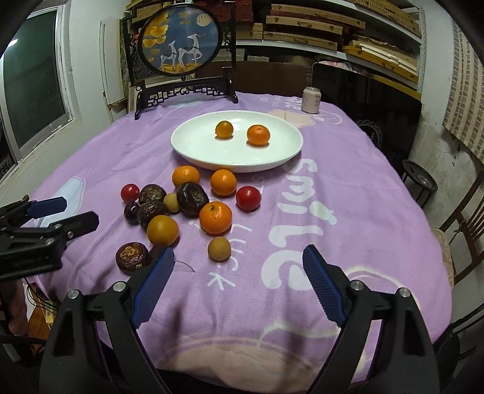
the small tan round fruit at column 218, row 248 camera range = 17.7 cm
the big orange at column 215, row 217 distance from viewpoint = 20.0 cm
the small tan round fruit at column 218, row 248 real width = 2.4 cm
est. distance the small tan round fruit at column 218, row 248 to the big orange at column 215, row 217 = 3.7 cm
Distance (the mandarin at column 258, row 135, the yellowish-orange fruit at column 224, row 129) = 7.2 cm
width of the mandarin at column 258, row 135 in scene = 4.5 cm
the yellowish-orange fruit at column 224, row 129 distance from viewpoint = 35.8 cm
